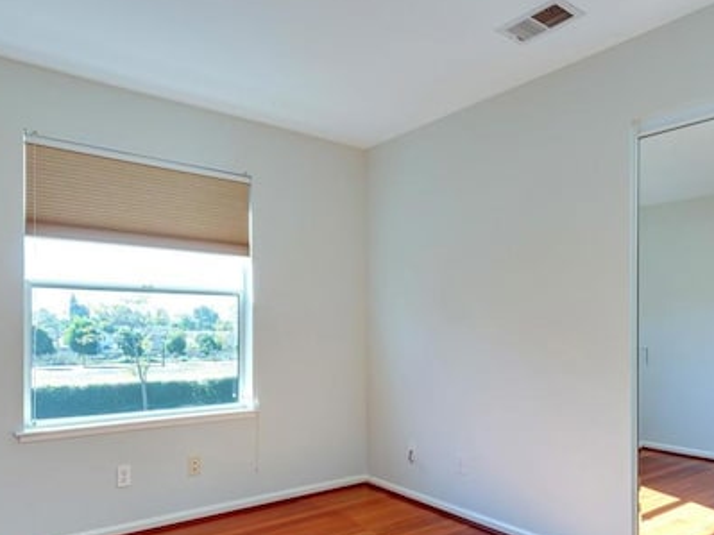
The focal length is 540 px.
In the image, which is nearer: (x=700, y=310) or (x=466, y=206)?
(x=700, y=310)

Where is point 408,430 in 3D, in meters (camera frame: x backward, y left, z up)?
(-3.94, -0.38, -1.21)

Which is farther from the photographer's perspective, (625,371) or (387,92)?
(387,92)

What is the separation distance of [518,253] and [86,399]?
271cm

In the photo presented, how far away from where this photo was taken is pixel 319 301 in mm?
4116

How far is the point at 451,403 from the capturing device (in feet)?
11.9

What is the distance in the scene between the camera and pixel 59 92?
3.14 m

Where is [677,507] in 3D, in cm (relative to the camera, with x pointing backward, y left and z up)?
(-265, -159, -120)

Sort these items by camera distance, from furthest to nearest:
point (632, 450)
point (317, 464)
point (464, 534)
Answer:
point (317, 464), point (464, 534), point (632, 450)

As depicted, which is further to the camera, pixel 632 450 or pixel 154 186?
pixel 154 186

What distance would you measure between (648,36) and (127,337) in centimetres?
325

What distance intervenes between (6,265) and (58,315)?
0.38 meters

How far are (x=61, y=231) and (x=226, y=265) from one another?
103 cm

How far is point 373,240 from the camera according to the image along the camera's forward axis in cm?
438

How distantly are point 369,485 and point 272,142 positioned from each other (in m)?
2.71

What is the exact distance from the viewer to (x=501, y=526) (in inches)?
126

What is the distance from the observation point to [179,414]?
341 centimetres

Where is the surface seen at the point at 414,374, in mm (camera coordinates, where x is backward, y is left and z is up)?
(-3934, -417, -792)

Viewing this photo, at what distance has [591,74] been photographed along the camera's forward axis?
2982mm

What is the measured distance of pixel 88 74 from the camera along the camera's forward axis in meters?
3.18

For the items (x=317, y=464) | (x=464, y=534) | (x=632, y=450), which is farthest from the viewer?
(x=317, y=464)

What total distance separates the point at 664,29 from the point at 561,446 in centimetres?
214

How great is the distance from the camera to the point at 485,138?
3543mm
